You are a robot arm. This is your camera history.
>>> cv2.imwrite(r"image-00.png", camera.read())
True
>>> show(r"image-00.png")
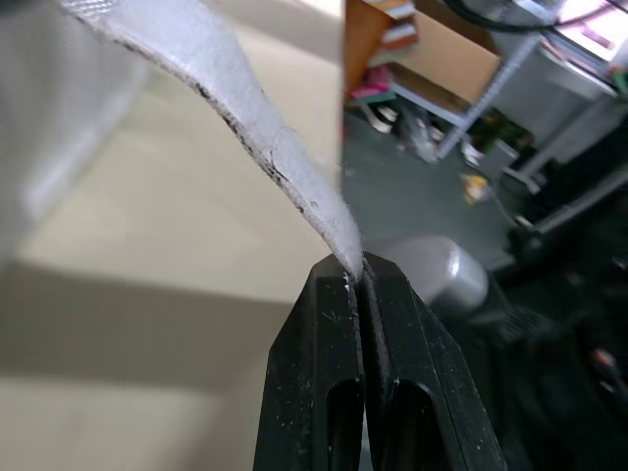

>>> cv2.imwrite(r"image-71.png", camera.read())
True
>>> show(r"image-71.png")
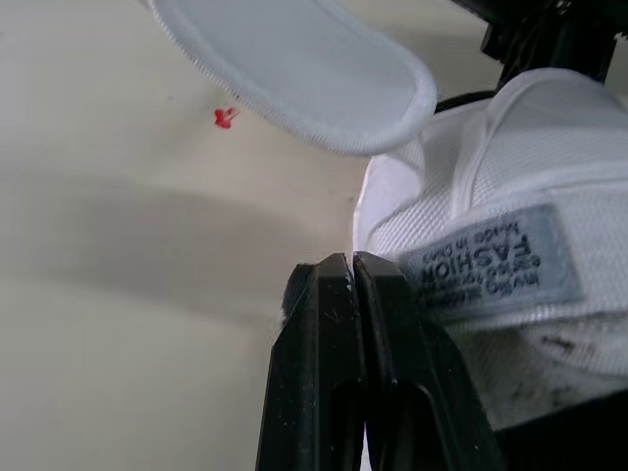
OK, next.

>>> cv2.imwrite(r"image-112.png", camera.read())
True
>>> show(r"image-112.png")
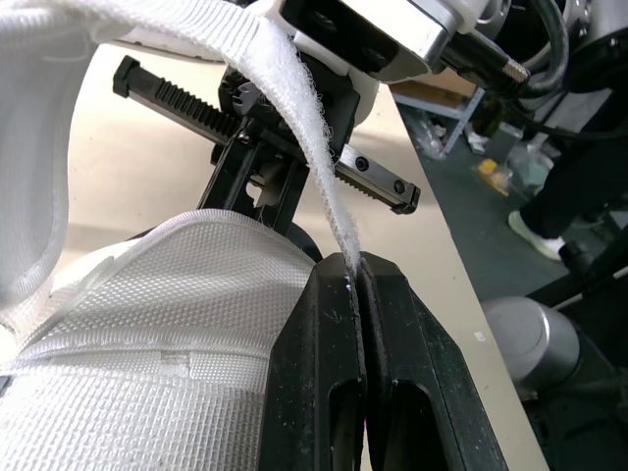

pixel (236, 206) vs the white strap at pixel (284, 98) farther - Pixel (236, 206)
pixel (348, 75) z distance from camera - 14.4 cm
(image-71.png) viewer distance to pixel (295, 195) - 14.7 cm
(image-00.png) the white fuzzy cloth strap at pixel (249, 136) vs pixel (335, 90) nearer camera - The white fuzzy cloth strap at pixel (249, 136)
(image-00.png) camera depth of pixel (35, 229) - 9.7 cm
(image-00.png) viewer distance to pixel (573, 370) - 18.7 cm
